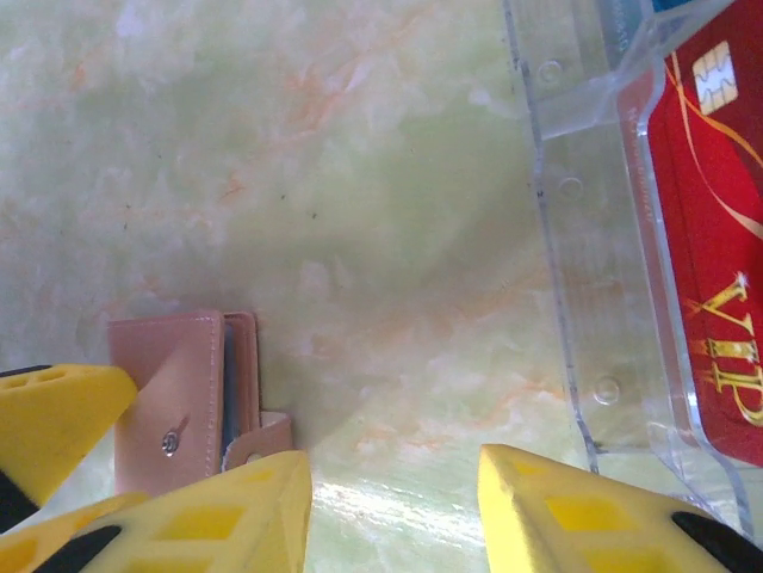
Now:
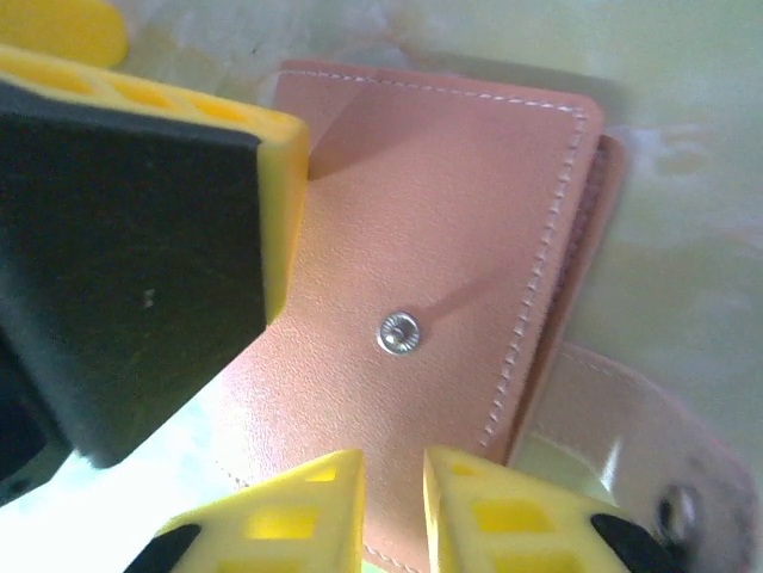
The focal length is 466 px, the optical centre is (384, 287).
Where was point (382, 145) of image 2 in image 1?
[138, 347]
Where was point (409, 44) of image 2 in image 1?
[156, 289]
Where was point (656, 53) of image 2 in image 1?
[241, 281]
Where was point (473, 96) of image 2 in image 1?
[168, 318]
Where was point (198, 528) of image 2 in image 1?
on the gripper
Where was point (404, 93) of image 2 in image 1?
[143, 322]
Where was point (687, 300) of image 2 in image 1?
[279, 385]
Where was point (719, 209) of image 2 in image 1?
[278, 342]
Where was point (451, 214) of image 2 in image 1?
[169, 373]
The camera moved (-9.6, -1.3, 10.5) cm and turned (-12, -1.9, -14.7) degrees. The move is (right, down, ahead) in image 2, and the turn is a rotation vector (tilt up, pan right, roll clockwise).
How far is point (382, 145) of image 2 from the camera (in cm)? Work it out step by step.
In image 1: (138, 347)
Lens distortion: small
Corrected for the turn = (138, 347) rotated by (12, 1.9, 14.7) degrees = (161, 188)
Shift in x = 161 − 382 = -221 px
Pixels from centre = 161 − 384 = -223 px
Depth = (focal length × move right − pixels from centre × move ahead) / shift = (466 × (-9.6) − (-223) × 10.5) / (-221) = (-4473.6 − (-2341.5)) / (-221) = -2132.1 / (-221) = 9.6 cm
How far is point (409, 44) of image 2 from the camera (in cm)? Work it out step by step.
In image 1: (156, 289)
Lens distortion: small
Corrected for the turn = (156, 289) rotated by (12, 1.9, 14.7) degrees = (187, 134)
Shift in x = 187 − 409 = -222 px
Pixels from centre = 187 − 384 = -197 px
Depth = (focal length × move right − pixels from centre × move ahead) / shift = (466 × (-9.6) − (-197) × 10.5) / (-222) = (-4473.6 − (-2068.5)) / (-222) = -2405.1 / (-222) = 10.8 cm
